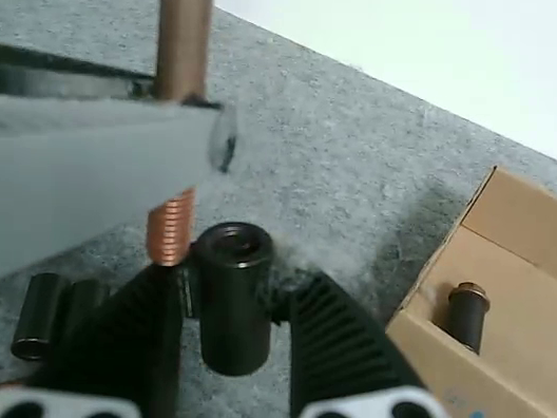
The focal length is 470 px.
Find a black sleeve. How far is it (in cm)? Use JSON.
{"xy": [231, 297], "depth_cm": 10.7}
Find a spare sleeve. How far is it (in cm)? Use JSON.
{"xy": [40, 315], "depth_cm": 20.4}
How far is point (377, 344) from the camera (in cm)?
8.8
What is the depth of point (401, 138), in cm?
40.2
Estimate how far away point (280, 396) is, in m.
0.21
